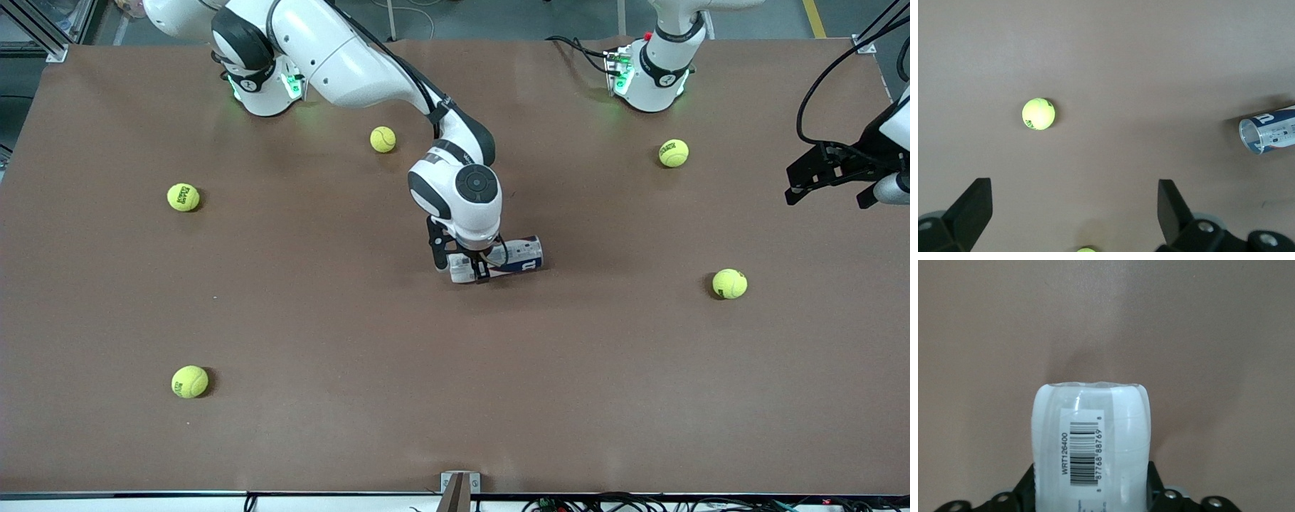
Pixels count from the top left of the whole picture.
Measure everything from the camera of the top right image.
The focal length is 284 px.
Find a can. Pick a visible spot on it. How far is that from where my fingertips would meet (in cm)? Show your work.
Where the fingertips would meet: pixel (1074, 195), depth ~ 16.4 cm
Can: pixel (1284, 129), depth ~ 55.5 cm
Ahead = object depth - fingertip depth = 55.5 - 16.4 = 39.1 cm
Right of the fingertips ~ 39.1 cm
Down from the fingertips ~ 1.9 cm
Total distance = sqrt(ahead**2 + right**2 + down**2) = sqrt(39.1**2 + 39.1**2 + 1.9**2) = 55.3 cm
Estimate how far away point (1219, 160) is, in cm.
63.6
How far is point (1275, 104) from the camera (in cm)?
62.3
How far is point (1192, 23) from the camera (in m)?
0.614
